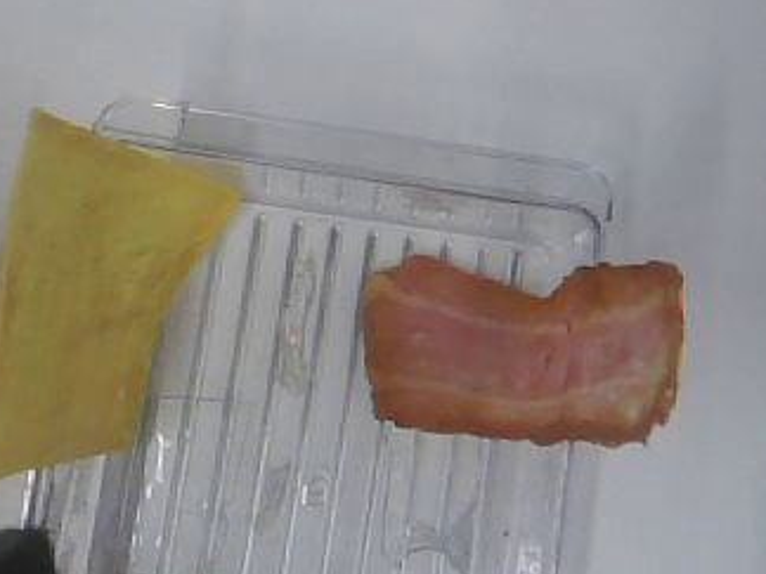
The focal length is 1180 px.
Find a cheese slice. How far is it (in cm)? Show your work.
Pixel: (109, 223)
Endpoints: (17, 470), (139, 150)
Span in the image = sqrt((139 - 17)**2 + (470 - 150)**2) = 342 px
Physical span ~ 8.1 cm
Distance from the camera = focal length * physical span / span in the image = 1180 * 8.1 / 342 = 27.9 cm
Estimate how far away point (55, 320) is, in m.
0.27
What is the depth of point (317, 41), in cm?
34.6
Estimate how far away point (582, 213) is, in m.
0.35
